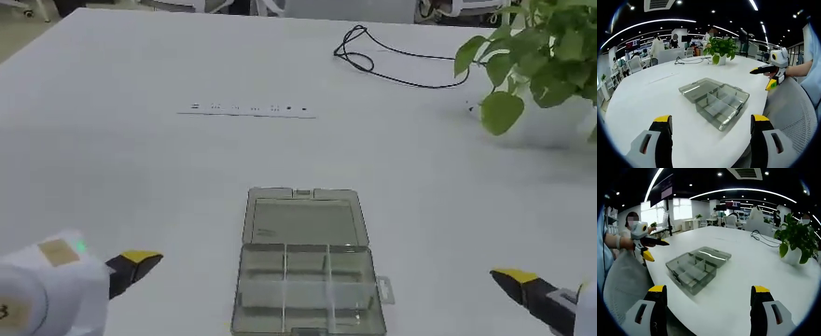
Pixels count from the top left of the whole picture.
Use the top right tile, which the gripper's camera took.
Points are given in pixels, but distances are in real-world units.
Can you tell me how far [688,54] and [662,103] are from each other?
280.7 centimetres

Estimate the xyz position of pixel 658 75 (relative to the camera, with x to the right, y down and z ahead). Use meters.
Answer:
(-0.423, -0.068, 0.491)

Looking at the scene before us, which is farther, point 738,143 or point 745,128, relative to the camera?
point 745,128

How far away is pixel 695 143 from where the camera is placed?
0.438ft

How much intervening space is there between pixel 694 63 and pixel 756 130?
32.45 inches

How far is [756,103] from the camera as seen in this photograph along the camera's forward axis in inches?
10.33

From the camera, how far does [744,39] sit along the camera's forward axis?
163.3 cm

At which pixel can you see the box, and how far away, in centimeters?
(718, 101), 21.5 centimeters

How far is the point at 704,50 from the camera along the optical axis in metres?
0.675

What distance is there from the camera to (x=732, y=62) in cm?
91.8

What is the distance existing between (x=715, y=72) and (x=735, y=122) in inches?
16.70

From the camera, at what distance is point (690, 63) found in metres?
0.816

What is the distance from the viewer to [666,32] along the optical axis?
13.132 feet

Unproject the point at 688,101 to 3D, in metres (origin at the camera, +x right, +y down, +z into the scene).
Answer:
(-0.086, 0.068, 0.272)

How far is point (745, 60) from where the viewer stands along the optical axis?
4.170 ft

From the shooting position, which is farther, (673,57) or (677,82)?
(673,57)

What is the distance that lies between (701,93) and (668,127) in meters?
0.204

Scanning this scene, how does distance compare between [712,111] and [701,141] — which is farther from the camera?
[712,111]
